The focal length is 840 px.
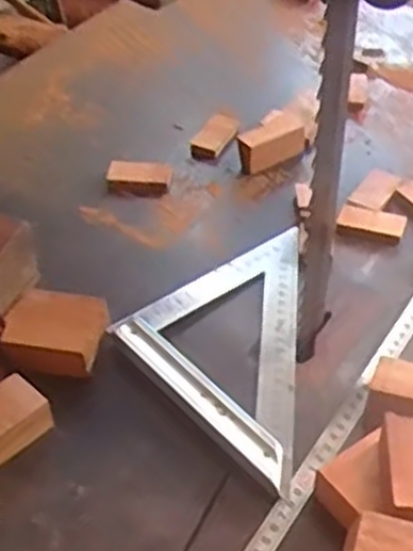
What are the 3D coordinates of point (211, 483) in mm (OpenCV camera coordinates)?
(3, 132, 525)

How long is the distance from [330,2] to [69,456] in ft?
1.052

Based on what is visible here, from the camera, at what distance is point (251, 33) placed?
0.962 meters

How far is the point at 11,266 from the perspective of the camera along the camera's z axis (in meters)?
0.591

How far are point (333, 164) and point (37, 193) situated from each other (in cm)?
32.1

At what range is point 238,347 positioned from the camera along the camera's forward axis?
61.0 cm

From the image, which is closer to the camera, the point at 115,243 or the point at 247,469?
the point at 247,469

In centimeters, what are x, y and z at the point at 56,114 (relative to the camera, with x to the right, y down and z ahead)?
(-14.6, -15.6, 84.4)

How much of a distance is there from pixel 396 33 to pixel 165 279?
473 mm

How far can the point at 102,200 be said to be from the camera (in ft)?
2.420

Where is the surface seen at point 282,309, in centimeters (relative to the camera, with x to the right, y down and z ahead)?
(5.8, 2.7, 63.7)

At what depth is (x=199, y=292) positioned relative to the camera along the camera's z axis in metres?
0.651

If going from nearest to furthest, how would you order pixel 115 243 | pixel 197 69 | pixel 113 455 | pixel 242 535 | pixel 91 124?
1. pixel 242 535
2. pixel 113 455
3. pixel 115 243
4. pixel 91 124
5. pixel 197 69

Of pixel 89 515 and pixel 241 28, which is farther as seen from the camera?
pixel 241 28

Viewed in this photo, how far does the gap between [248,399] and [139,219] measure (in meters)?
0.212

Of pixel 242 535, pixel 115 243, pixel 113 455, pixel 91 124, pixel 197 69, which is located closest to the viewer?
pixel 242 535

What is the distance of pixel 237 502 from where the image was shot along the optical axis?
510 mm

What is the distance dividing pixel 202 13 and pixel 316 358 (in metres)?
0.546

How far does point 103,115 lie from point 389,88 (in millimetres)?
290

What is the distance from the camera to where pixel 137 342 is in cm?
60.4

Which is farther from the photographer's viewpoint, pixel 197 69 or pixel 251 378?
pixel 197 69

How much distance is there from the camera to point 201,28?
98.8cm

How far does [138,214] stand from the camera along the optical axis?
71.7cm
